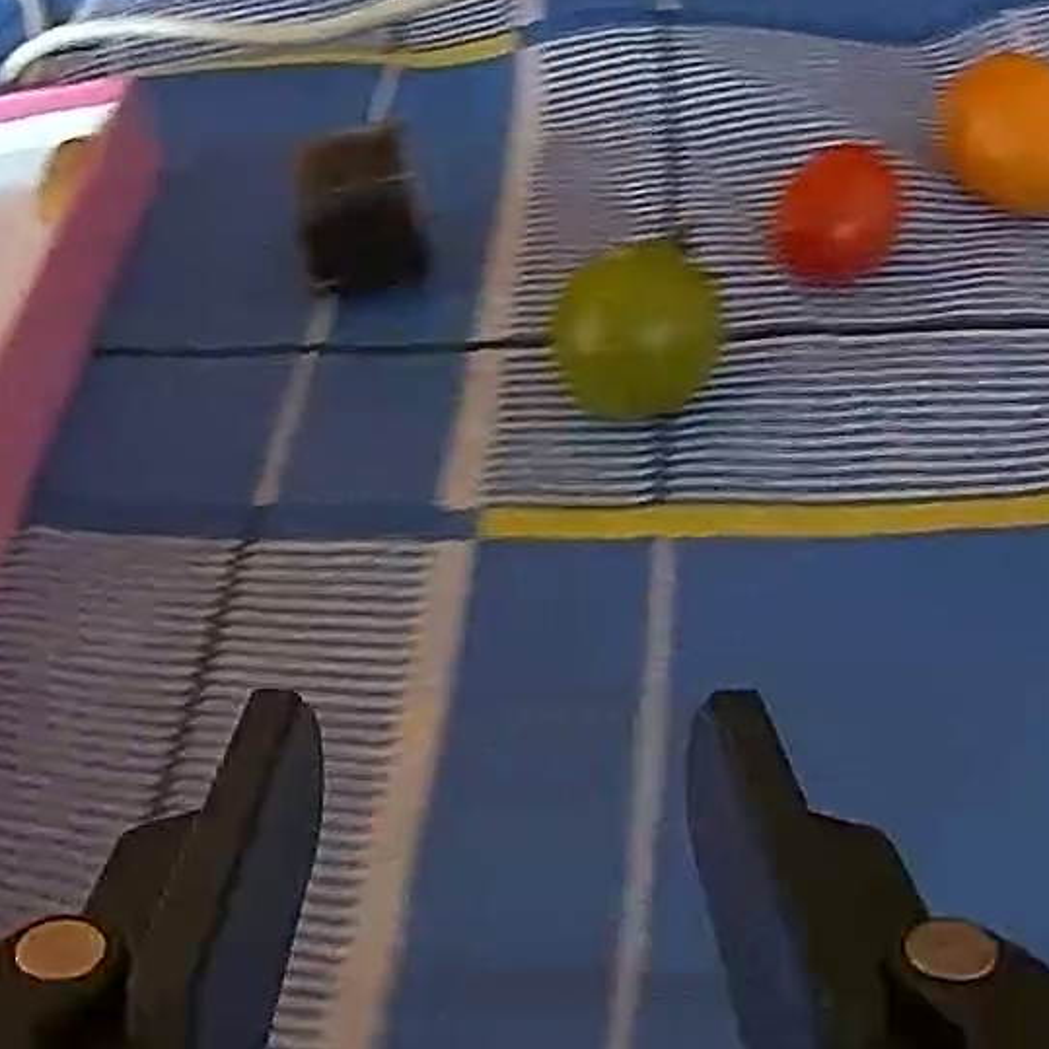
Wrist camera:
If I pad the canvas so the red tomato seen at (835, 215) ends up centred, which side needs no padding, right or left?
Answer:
Left
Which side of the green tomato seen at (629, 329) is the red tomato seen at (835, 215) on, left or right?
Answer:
Right
